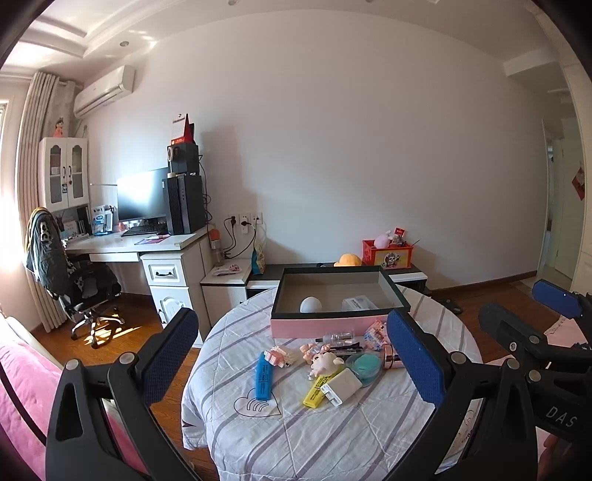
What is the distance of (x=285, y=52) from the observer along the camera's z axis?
1303 mm

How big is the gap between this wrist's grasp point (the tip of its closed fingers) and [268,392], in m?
0.244

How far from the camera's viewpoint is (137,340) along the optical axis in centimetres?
131.9

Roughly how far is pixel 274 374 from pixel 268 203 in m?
1.368

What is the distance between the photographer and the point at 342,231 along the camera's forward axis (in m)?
1.631

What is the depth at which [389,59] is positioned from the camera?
1.278 meters

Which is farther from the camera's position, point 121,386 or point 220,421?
point 220,421

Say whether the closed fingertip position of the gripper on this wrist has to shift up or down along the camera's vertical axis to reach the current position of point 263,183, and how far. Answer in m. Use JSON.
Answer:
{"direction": "up", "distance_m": 0.455}

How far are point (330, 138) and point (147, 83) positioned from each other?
1.714 meters

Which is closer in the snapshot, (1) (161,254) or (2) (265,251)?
(1) (161,254)

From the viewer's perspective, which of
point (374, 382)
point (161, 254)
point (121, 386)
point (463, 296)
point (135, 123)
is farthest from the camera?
point (463, 296)

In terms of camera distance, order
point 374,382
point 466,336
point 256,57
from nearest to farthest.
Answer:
point 374,382, point 466,336, point 256,57

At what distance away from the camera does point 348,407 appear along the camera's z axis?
25.2 cm

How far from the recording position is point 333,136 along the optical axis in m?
1.472

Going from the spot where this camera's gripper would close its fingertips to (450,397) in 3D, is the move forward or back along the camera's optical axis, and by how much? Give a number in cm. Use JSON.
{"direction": "back", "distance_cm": 8.7}

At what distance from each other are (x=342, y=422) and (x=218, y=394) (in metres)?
0.187

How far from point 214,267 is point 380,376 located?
140.0 centimetres

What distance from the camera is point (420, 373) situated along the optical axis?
6.8 cm

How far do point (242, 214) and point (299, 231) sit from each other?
0.429 meters

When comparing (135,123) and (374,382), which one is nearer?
(374,382)

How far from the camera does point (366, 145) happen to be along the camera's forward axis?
4.851ft

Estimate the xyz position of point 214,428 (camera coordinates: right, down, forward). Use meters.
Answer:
(-0.105, 0.258, 0.225)

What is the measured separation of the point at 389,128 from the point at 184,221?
158.5cm

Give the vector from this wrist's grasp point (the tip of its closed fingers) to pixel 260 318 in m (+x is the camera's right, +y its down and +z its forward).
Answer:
(-0.068, 0.134, 0.363)

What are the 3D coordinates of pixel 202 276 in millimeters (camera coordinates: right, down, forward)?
(-570, 212, 1386)

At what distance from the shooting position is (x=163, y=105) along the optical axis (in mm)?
1412

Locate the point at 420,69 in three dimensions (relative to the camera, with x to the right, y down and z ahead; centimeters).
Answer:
(111.5, -148.6, 127.6)
